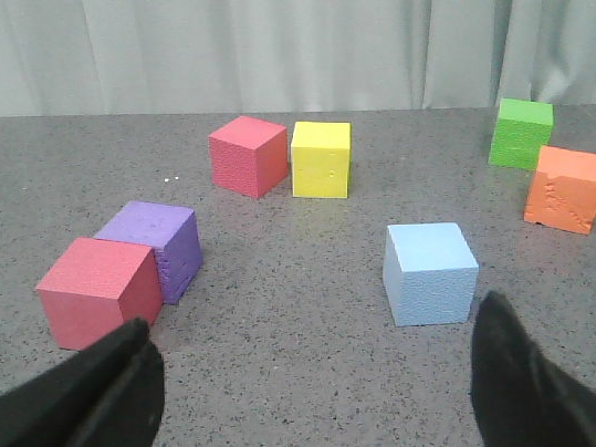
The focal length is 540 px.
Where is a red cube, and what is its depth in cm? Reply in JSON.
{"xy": [101, 290], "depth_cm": 37.6}
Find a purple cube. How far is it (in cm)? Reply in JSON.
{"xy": [155, 245], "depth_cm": 42.0}
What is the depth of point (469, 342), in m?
0.426
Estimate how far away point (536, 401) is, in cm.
8.7
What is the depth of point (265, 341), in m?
0.423
